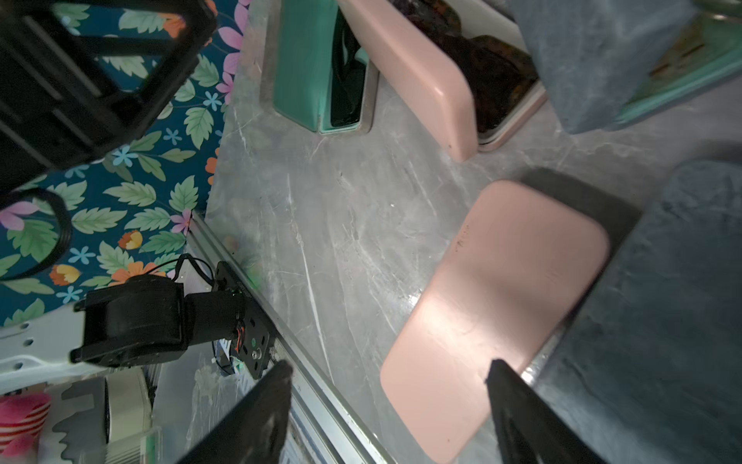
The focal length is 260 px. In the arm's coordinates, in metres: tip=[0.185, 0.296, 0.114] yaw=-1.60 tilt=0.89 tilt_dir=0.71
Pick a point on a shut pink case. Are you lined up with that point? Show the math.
Shut pink case: pixel (493, 313)
Spot straight below the gripper: (461, 336)
Error right in the image ≈ 0.019 m
Error up in the image ≈ 0.015 m
Image right, in the arm's axes = (cos(yaw), sin(yaw)) = (cos(-1.60), sin(-1.60)) = (-0.029, -1.000)
Image up, in the arm's axes = (-sin(yaw), cos(yaw)) = (1.000, -0.029)
Move = error right × image right + error up × image up = 0.019 × (-0.029, -1.000) + 0.015 × (1.000, -0.029) = (0.014, -0.019) m
New position = tip + move = (0.185, 0.296) + (0.014, -0.019) = (0.199, 0.277) m
Length of the move = √(0.014² + (-0.019)²) = 0.024 m
Lined up (within 0.02 m)? 0.024 ≥ 0.02, so no
